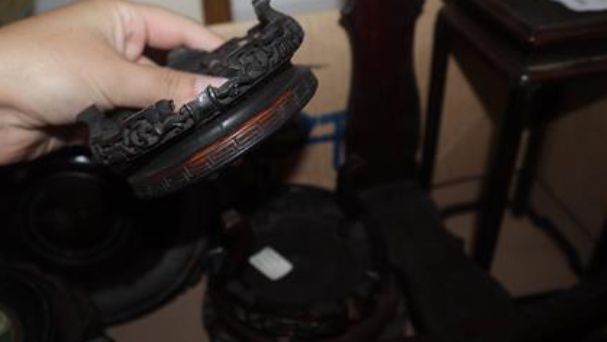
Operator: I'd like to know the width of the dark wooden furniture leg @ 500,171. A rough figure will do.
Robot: About 2cm.
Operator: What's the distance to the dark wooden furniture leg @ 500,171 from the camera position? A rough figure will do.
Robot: 56cm, roughly.
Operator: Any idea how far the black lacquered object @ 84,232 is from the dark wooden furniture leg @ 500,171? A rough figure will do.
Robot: Estimated: 32cm.
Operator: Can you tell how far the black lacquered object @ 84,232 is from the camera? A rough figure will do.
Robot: 59cm, roughly.
